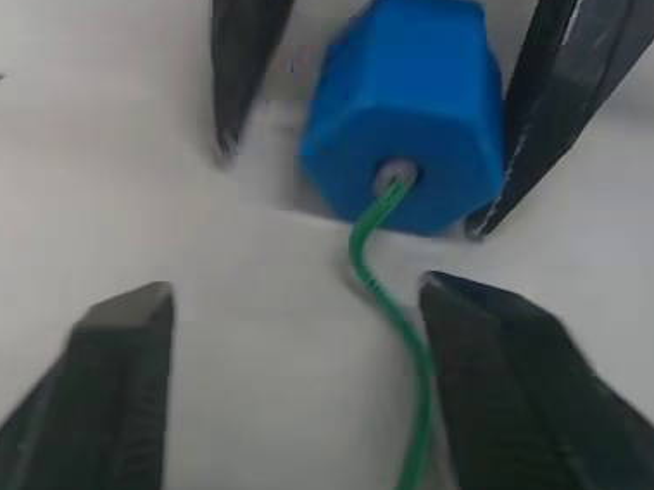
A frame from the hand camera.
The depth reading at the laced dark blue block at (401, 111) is 4.0 inches.
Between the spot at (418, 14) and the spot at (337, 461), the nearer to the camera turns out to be the spot at (337, 461).
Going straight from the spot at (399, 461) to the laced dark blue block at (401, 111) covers 1.9 inches.
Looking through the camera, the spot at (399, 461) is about 3.8 inches away.
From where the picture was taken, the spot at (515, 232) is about 4.7 inches away.
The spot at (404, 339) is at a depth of 4.2 inches.
